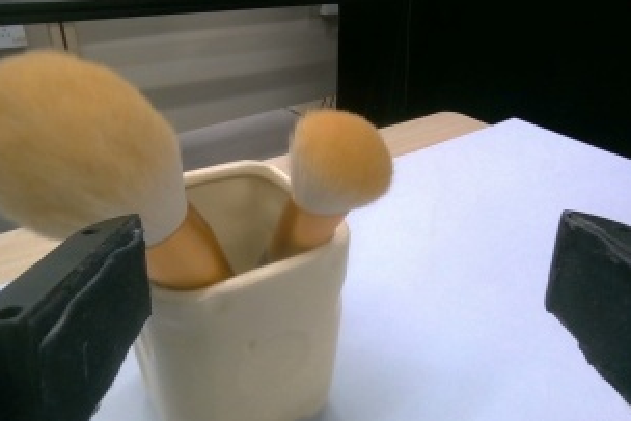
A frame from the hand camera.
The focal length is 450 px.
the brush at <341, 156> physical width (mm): 26
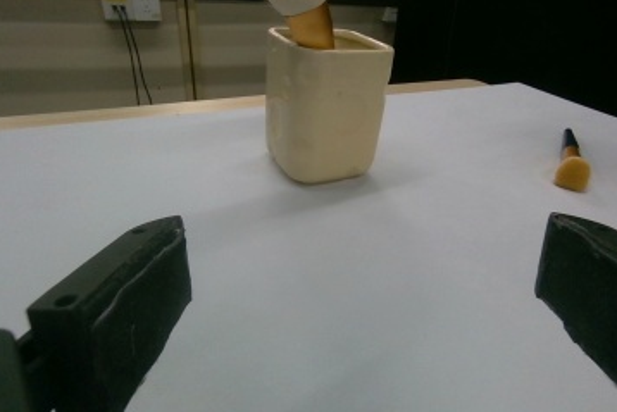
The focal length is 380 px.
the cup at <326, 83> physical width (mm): 97
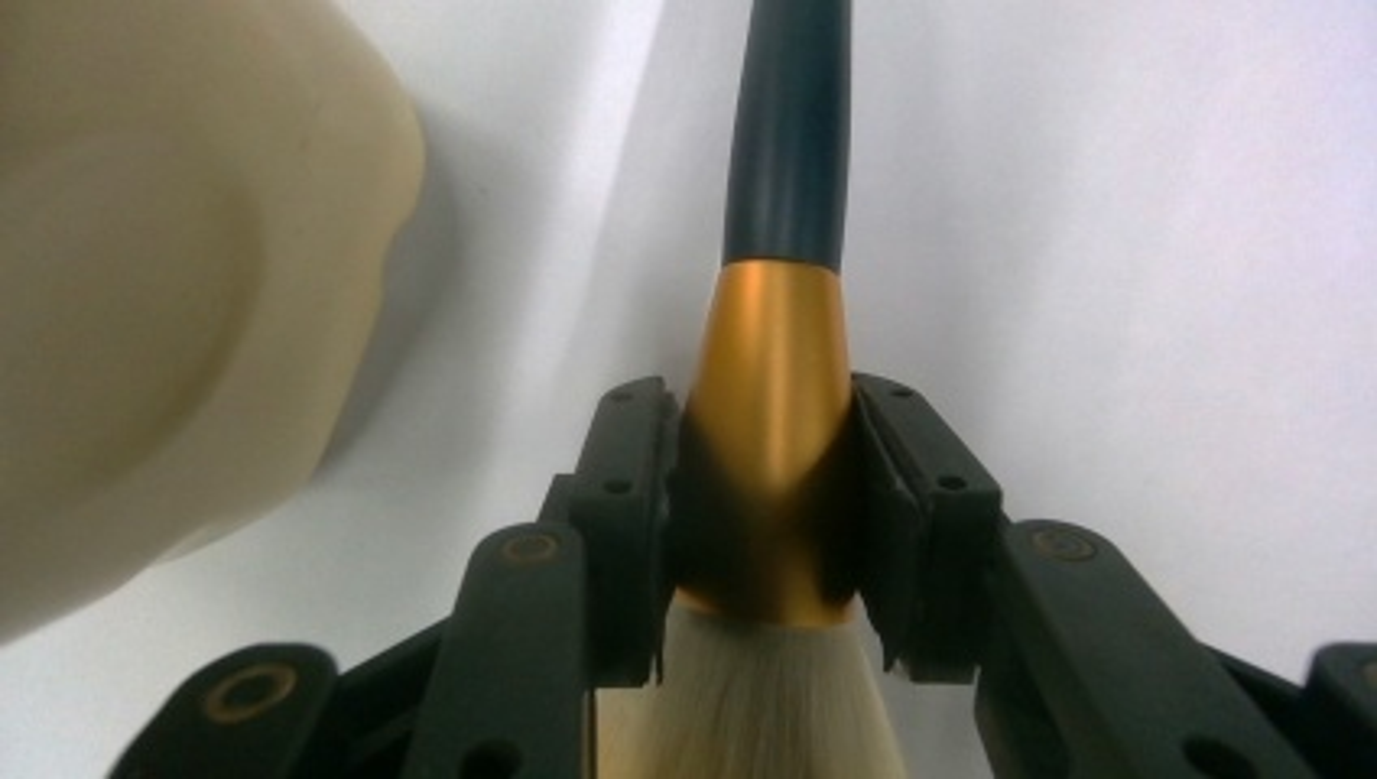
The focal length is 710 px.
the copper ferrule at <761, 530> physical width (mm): 20
